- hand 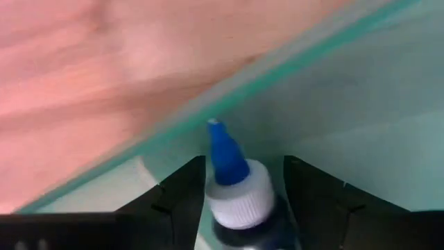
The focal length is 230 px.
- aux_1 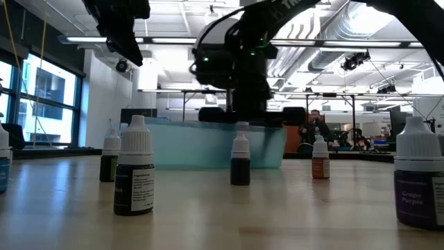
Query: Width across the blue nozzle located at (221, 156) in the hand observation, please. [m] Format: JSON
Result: {"result_m": 0.013}
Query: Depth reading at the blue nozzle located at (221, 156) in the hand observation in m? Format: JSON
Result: {"result_m": 0.096}
